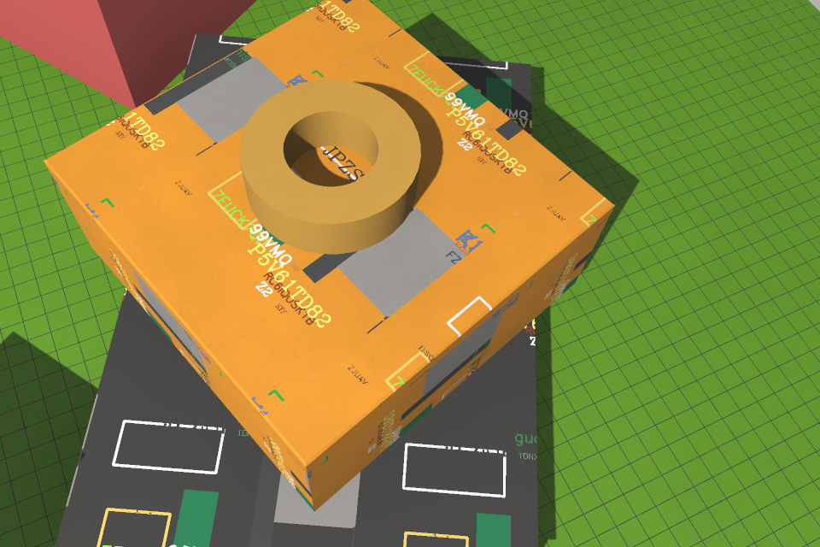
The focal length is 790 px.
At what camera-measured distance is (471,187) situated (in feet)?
0.935

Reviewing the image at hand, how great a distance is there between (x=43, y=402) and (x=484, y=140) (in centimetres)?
21.0

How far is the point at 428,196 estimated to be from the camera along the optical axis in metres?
0.282

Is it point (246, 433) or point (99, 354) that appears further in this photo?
point (99, 354)

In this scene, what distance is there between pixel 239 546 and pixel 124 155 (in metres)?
0.145

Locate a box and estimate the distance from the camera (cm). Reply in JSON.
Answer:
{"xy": [330, 318], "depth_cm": 25.6}

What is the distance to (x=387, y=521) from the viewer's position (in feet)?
0.935

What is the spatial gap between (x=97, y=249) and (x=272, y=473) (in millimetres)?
116

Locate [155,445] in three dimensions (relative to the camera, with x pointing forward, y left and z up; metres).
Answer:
(0.293, 0.095, -0.064)

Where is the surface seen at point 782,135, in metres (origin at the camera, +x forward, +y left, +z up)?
(0.424, -0.201, 0.074)

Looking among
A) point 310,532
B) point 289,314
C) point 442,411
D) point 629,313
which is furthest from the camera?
point 629,313

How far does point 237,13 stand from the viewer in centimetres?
43.9

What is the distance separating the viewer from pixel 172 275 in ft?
0.853

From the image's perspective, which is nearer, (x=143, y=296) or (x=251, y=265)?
(x=251, y=265)

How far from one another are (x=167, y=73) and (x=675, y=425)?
302 mm

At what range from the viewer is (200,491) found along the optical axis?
0.286m

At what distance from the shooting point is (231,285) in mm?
260

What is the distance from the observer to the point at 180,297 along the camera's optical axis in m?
0.256
